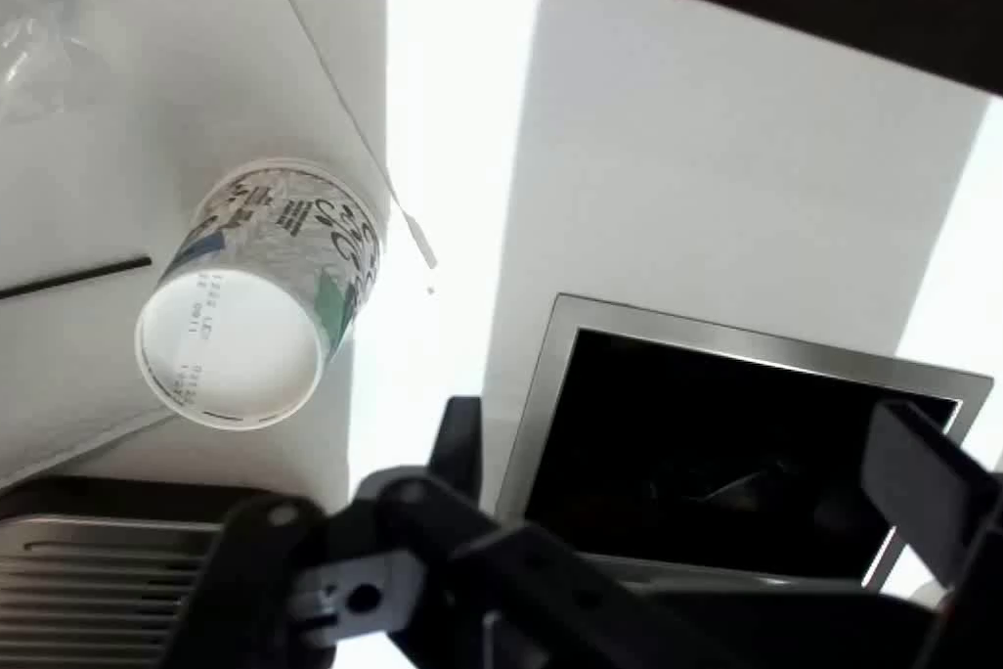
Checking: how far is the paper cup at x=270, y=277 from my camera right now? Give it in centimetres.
About 23.9 cm.
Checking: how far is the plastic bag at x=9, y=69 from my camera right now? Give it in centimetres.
About 30.9 cm.
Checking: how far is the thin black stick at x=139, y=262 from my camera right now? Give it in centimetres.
About 34.9 cm.
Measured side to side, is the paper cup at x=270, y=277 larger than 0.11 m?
Nope.
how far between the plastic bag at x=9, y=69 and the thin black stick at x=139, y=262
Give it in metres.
About 0.094 m.
